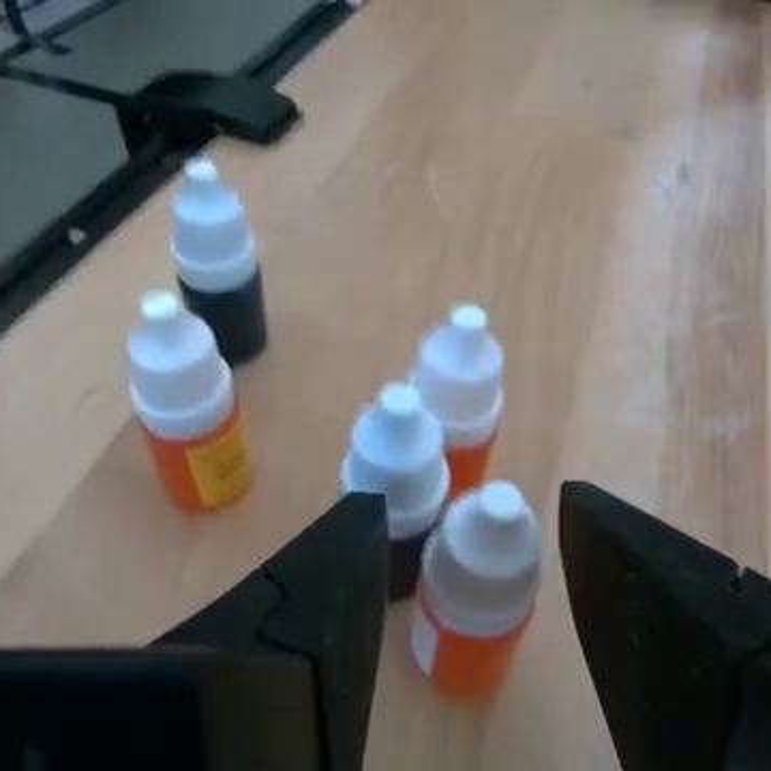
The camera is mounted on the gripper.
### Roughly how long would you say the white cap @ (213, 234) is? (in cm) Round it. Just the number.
3

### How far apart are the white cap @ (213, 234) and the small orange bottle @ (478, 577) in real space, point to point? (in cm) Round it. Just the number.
9

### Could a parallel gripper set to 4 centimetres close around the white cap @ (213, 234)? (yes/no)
Yes.

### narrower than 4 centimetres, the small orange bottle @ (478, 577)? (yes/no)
Yes.

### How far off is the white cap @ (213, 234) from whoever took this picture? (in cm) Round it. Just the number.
14

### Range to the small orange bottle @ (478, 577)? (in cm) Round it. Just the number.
10

